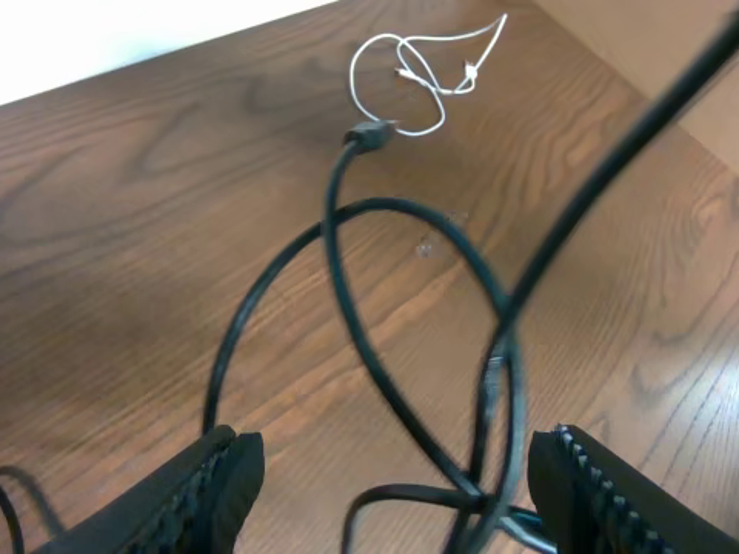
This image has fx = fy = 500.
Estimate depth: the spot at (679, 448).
Maybe 17.5 inches.
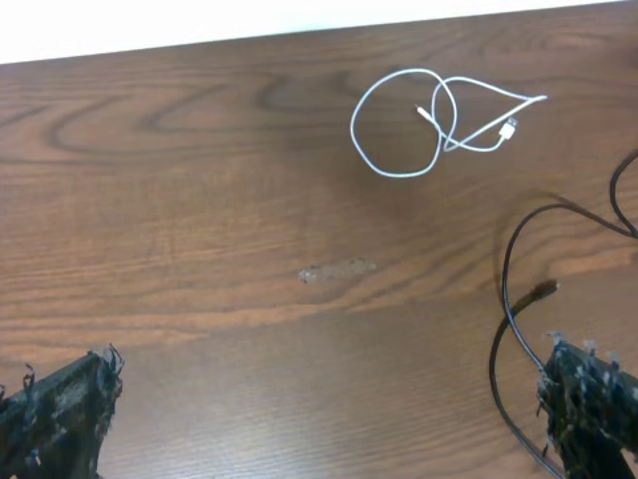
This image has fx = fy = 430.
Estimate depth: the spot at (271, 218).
Maybe 18.4 inches.
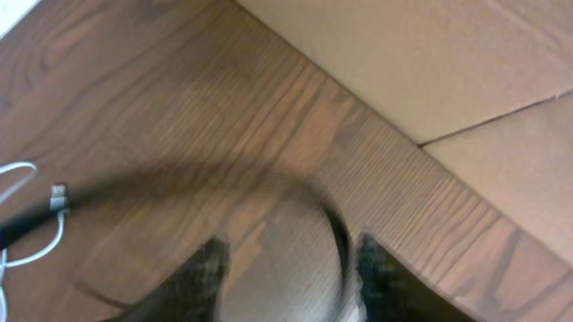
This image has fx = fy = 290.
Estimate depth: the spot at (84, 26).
Maybe 12.0 inches.
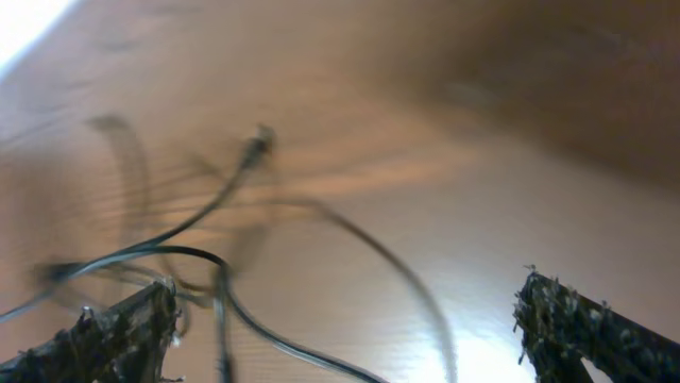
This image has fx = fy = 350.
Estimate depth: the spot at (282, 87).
Maybe 10.8 inches.
